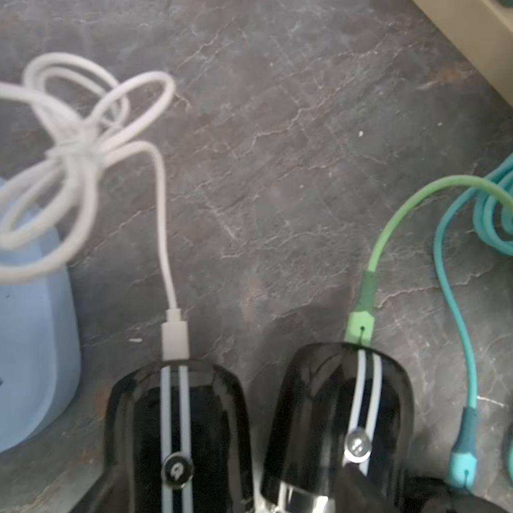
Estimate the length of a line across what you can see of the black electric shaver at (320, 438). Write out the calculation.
Actual size ≈ 5.2 cm
Opposite edges: (272, 428), (406, 456)
Size in pixels = √((406 − 272)² + (456 − 428)²) = 137 px
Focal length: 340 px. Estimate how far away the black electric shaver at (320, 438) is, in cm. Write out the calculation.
Depth = focal length × actual size ÷ size in pixels = 340 × 5.2 ÷ 137 = 12.9 cm
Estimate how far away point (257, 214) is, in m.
0.17
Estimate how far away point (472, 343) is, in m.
0.17
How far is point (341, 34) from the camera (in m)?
0.18
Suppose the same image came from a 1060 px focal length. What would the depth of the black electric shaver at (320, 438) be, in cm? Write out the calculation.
Depth = focal length × actual size ÷ size in pixels = 1060 × 5.2 ÷ 137 = 40.2 cm
